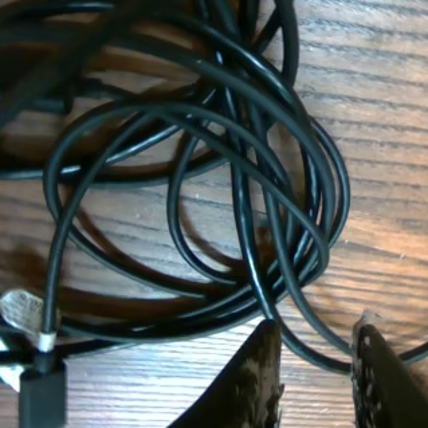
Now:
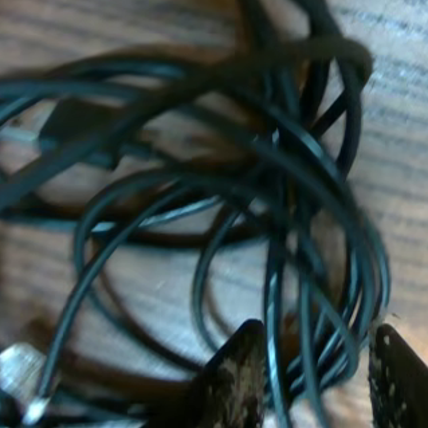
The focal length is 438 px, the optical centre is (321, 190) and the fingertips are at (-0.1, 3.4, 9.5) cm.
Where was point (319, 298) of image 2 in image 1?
[286, 205]
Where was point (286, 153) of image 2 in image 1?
[232, 73]
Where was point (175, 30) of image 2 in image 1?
out of view
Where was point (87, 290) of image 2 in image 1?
[69, 232]
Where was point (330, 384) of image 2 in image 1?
[307, 278]
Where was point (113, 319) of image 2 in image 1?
[98, 255]
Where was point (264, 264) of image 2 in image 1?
[230, 182]
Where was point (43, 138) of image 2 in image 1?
out of view
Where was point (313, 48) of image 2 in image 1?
out of view
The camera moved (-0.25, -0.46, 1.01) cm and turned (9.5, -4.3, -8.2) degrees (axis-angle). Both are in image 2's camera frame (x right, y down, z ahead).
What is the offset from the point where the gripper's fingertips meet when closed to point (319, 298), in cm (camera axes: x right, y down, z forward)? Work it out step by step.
Same point in image 1: (286, 205)
Lens distortion: small
With the camera's turn undone = (286, 205) rotated by (-9.5, 4.3, 8.2) degrees = (311, 275)
Shift in y = 275 - 298 = -23 px
Pixels from centre = 275 - 190 = 85 px
Depth = (focal length * move down - pixels from centre * move ahead) / shift = (438 * (-0.46) - 85 * 1.01) / (-23) = (-201.48 - 85.85) / (-23) = -287.33 / (-23) = 12.5 cm
Right of the camera = (x - centre x) * depth / focal length = (319 - 321) * 12.5 / 438 = -0.1 cm
Down from the camera = (y - centre y) * depth / focal length = (298 - 190) * 12.5 / 438 = 3.1 cm
Offset = (right, down, depth) - fingertips = (-0.1, 3.1, 12.5) - (-0.1, 3.4, 9.5) = (0.0, -0.3, 3.0) cm
Between the fingers? no
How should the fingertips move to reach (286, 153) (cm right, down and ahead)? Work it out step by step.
Same point in image 1: (232, 73)
Lens distortion: small
With the camera's turn undone = (232, 73) rotated by (-9.5, 4.3, 8.2) degrees = (280, 140)
Shift in y = 140 - 153 = -13 px
Pixels from centre = 140 - 190 = -50 px
Depth = (focal length * move down - pixels from centre * move ahead) / shift = (438 * (-0.46) - (-50) * 1.01) / (-13) = (-201.48 - (-50.5)) / (-13) = -150.98 / (-13) = 11.6 cm
Right of the camera = (x - centre x) * depth / focal length = (286 - 321) * 11.6 / 438 = -0.9 cm
Down from the camera = (y - centre y) * depth / focal length = (153 - 190) * 11.6 / 438 = -1.0 cm
Offset = (right, down, depth) - fingertips = (-0.9, -1.0, 11.6) - (-0.1, 3.4, 9.5) = (-0.8, -4.4, 2.1) cm
Between the fingers? no
